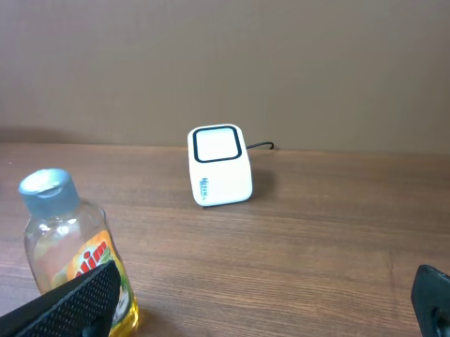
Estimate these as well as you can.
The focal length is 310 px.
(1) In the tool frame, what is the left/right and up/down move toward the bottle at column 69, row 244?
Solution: Left: 139 millimetres / down: 67 millimetres
